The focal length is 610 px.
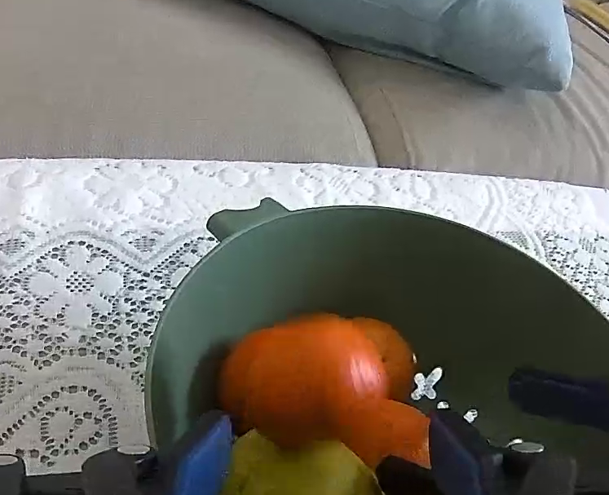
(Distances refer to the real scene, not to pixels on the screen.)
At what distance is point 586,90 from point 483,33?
221 millimetres

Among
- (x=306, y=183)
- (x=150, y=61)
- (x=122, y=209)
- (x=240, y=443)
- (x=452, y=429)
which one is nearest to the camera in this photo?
(x=452, y=429)

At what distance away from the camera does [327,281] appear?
0.267 metres

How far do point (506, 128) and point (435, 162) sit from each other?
0.356 ft

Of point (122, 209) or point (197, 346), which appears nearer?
point (197, 346)

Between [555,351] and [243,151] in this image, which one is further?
[243,151]

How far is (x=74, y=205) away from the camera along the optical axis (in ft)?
1.134

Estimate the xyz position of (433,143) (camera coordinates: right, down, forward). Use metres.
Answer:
(0.116, -0.095, 0.542)

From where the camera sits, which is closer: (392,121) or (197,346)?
(197,346)

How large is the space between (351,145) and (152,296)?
26.2 cm

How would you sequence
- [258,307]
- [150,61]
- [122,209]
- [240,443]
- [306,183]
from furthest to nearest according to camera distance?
1. [150,61]
2. [306,183]
3. [122,209]
4. [258,307]
5. [240,443]

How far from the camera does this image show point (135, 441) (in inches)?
9.59

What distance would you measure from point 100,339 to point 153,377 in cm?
12.1

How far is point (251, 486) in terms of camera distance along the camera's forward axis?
0.181 meters

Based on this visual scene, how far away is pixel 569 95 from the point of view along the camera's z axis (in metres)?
0.665

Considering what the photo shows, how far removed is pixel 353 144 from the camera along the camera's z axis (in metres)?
0.515

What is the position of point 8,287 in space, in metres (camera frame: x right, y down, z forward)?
(-0.153, 0.019, 0.289)

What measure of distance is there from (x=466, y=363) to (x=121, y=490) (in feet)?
0.753

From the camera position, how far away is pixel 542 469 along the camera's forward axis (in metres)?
0.090

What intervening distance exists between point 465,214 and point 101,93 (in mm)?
292

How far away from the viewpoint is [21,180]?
352 mm

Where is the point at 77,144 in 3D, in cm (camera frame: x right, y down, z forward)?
(-15.8, -7.2, 39.8)

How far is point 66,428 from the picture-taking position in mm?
239
